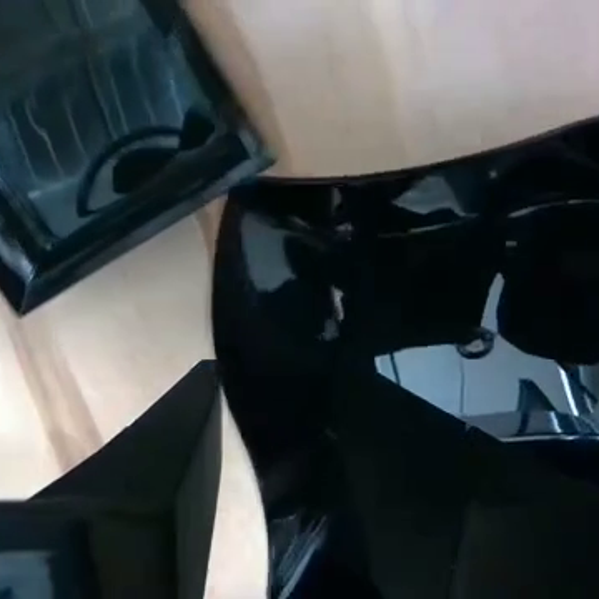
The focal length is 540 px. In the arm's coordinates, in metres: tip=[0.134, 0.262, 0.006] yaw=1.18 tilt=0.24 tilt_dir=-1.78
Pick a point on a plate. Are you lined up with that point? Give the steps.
Plate: at (69, 115)
Where the gripper would land: (294, 375)
Error right in the picture ≈ -0.046 m
Error up in the picture ≈ 0.050 m
Picture right, in the arm's axes = (cos(yaw), sin(yaw)) = (cos(1.18), sin(1.18)) = (0.381, 0.925)
Picture up, in the arm's axes = (-sin(yaw), cos(yaw)) = (-0.925, 0.381)
Move = error right × picture right + error up × picture up = -0.046 × (0.381, 0.925) + 0.050 × (-0.925, 0.381) = (-0.064, -0.024) m
New position = tip + move = (0.134, 0.262) + (-0.064, -0.024) = (0.070, 0.238) m
Length of the move = √((-0.064)² + (-0.024)²) = 0.068 m
Lined up (within 0.02 m)? 0.068 ≥ 0.02, so no
